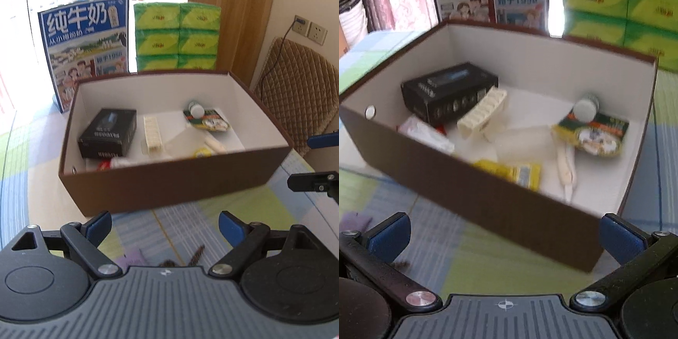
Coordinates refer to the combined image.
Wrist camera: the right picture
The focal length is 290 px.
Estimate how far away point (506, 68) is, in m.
0.47
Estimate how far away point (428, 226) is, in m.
0.33
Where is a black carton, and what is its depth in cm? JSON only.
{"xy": [447, 91], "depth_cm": 40.1}
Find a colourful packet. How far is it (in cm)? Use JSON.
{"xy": [594, 135], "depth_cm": 37.6}
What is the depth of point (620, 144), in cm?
36.7
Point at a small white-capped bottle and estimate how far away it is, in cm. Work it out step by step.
Position in the image: (584, 106)
Opposite edges: (578, 100), (595, 116)
Size in the image = √((595 - 578)² + (116 - 100)²) = 23 px
True size ≈ 3.3 cm
Distance from the camera = focal length · true size / size in the image = 290 · 3.3 / 23 = 41.6 cm
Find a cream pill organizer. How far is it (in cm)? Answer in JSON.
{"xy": [482, 112], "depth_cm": 38.8}
